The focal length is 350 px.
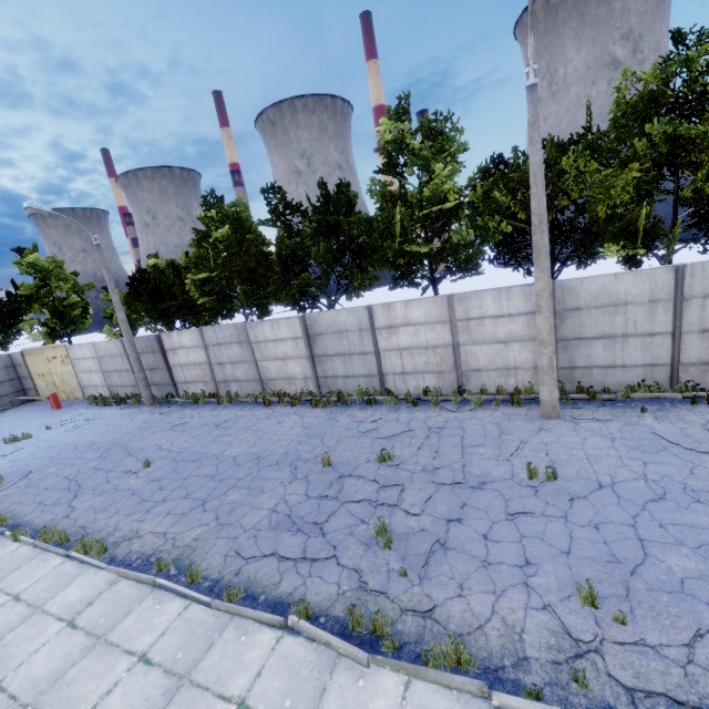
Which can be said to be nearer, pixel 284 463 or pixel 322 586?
pixel 322 586

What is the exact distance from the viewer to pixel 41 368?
24.7 m

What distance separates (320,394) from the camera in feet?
51.1

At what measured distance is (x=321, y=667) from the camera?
4848mm

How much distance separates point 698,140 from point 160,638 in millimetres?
17821

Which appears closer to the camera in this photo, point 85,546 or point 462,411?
point 85,546

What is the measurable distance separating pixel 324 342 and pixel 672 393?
11.5 meters

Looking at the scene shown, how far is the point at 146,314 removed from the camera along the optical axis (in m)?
21.4

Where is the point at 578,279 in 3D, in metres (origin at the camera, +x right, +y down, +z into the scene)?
(6.62, -2.21, 10.46)

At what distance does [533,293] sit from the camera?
1117cm

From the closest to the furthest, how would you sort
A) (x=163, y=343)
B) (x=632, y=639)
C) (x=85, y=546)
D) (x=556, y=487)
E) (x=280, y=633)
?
1. (x=632, y=639)
2. (x=280, y=633)
3. (x=556, y=487)
4. (x=85, y=546)
5. (x=163, y=343)

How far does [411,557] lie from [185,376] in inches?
639

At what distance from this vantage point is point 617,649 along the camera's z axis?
4.43m

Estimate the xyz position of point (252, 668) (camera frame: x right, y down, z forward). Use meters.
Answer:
(-1.44, 4.43, 5.00)

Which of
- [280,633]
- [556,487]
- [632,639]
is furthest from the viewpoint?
[556,487]

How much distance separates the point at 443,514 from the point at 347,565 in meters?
2.17

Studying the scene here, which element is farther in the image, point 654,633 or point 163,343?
point 163,343

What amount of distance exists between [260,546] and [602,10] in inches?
3375

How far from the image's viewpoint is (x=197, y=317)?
22016 millimetres

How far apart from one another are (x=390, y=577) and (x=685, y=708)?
3.69 meters

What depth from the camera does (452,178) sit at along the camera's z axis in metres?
13.8

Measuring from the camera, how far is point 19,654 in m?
5.89

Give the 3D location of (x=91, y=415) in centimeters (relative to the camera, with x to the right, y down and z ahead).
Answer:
(-1433, 335, 1931)
